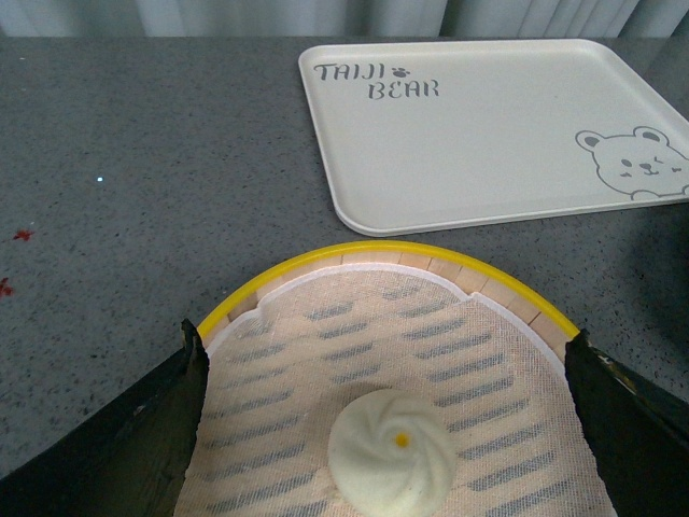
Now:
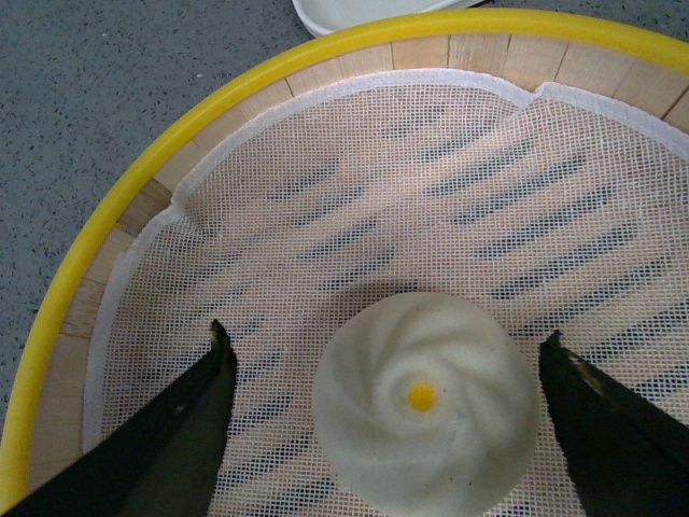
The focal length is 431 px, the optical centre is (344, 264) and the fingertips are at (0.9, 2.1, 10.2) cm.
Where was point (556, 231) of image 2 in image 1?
[472, 373]
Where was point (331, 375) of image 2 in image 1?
[349, 426]
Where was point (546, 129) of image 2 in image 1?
[473, 315]
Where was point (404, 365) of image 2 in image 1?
[394, 422]
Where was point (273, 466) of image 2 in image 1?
[287, 489]
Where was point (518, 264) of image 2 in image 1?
[450, 387]
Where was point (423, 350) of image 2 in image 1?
[404, 416]
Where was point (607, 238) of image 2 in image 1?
[498, 382]
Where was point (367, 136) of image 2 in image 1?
[374, 294]
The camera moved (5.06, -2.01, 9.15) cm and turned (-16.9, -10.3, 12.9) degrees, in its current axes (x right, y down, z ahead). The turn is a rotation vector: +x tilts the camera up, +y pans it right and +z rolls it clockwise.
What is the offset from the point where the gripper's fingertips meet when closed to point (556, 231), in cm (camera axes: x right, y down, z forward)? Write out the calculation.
Match in image 1: (472, 373)
Lens distortion: small
With the camera's turn undone = (472, 373) rotated by (16.9, 10.3, -12.9) degrees = (566, 206)
Disparity in y = 206 - 231 = -25 px
Pixels from centre = 206 - 264 = -58 px
Depth = (focal length * move down - pixels from centre * move ahead) / disparity = (431 * (-2.01) - (-58) * 9.15) / (-25) = (-866.31 - (-530.7)) / (-25) = -335.61 / (-25) = 13.4 cm
Right of the camera = (x - centre x) * depth / focal length = (556 - 344) * 13.4 / 431 = 6.6 cm
Down from the camera = (y - centre y) * depth / focal length = (231 - 264) * 13.4 / 431 = -1.0 cm
From the fingertips = (right, down, depth) - fingertips = (6.6, -1.0, 13.4) - (0.9, 2.1, 10.2) = (5.7, -3.1, 3.2) cm
Between the fingers? no
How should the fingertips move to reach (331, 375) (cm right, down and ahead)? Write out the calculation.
Match in image 1: (349, 426)
Lens distortion: small
With the camera's turn undone = (349, 426) rotated by (16.9, 10.3, -12.9) degrees = (446, 281)
Disparity in x = 446 - 331 = 115 px
Pixels from centre = 446 - 344 = 102 px
Depth = (focal length * move right - pixels from centre * move ahead) / disparity = (431 * 5.06 - 102 * 9.15) / 115 = (2180.86 - 933.3) / 115 = 1247.56 / 115 = 10.8 cm
Right of the camera = (x - centre x) * depth / focal length = (331 - 344) * 10.8 / 431 = -0.3 cm
Down from the camera = (y - centre y) * depth / focal length = (375 - 264) * 10.8 / 431 = 2.8 cm
From the fingertips = (right, down, depth) - fingertips = (-0.3, 2.8, 10.8) - (0.9, 2.1, 10.2) = (-1.2, 0.7, 0.6) cm
Between the fingers? yes
